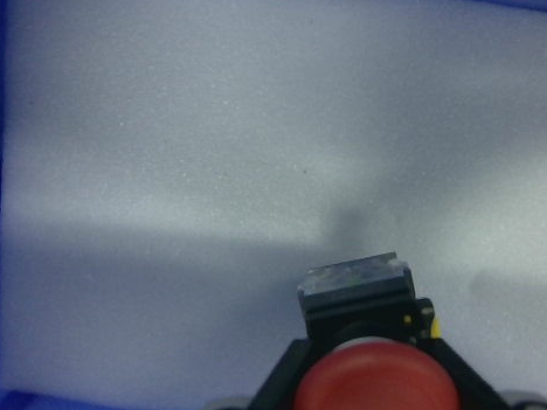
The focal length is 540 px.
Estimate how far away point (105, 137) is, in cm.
20.0
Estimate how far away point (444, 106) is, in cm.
19.9
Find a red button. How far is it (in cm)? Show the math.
Location: (374, 395)
Endpoints: (296, 395), (457, 395)
Size in pixels = 457 - 296 = 161 px
Real size ≈ 3.5 cm
Depth = focal length × real size / size in pixels = 540 × 3.5 / 161 = 11.7 cm
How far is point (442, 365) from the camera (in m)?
0.136
